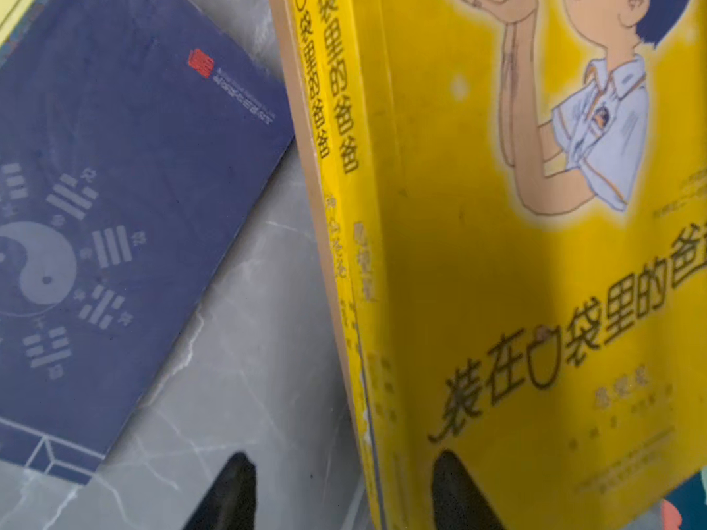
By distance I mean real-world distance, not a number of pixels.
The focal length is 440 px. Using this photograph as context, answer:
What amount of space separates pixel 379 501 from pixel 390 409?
0.031 metres

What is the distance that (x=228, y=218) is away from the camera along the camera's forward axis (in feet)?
0.466

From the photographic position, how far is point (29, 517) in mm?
135

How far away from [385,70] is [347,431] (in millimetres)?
141

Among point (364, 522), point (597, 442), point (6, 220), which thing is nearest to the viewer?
point (6, 220)

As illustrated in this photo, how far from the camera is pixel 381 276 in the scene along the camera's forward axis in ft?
0.341

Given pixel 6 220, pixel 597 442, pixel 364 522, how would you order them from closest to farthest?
pixel 6 220
pixel 597 442
pixel 364 522

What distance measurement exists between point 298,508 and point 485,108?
155mm

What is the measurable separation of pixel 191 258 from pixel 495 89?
0.098m

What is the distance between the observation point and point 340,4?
9.5 centimetres

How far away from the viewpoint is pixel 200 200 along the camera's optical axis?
13.6 cm

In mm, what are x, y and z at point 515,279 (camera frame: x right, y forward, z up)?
(41, 116, -3)

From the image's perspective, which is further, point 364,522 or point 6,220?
point 364,522

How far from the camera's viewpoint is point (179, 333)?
151 mm

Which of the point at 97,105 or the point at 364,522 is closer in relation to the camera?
the point at 97,105

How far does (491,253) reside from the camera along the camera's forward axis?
112 millimetres

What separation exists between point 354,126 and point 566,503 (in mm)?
116

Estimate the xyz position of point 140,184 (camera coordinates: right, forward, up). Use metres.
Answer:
(-0.063, 0.127, 0.022)

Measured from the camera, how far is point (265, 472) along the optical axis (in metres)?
0.173

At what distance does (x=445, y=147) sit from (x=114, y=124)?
3.62 inches

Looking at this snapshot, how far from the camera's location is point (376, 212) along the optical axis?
3.96 inches

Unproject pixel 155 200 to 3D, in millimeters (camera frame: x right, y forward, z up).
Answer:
(-59, 130, 18)
